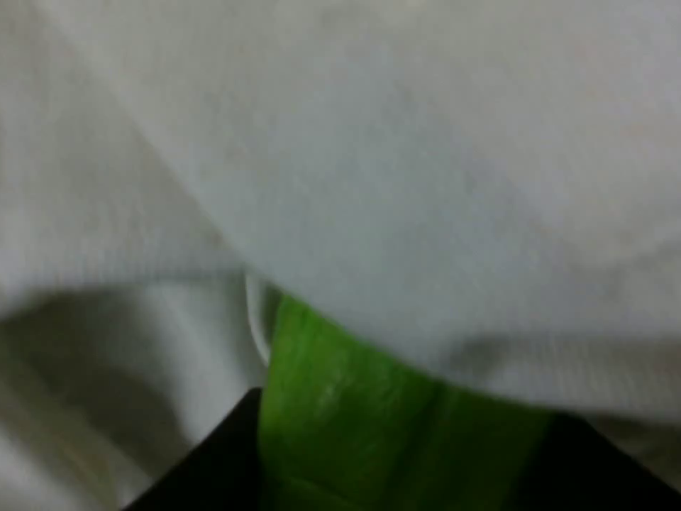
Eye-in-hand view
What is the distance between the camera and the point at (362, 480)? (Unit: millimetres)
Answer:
81 millimetres.
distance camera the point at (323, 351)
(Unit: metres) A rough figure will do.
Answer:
0.08 metres.
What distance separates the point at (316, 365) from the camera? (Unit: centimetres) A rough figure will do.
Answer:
8 centimetres.
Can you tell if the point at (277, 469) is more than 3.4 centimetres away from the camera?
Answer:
Yes.
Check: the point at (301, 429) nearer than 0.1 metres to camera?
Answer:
Yes.
